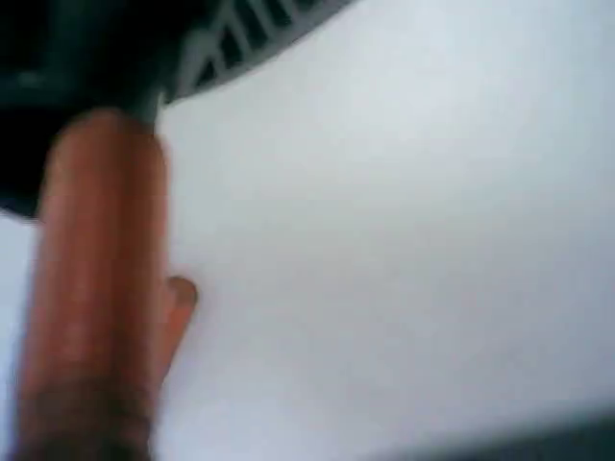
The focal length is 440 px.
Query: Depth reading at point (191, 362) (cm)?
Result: Around 20.9 cm
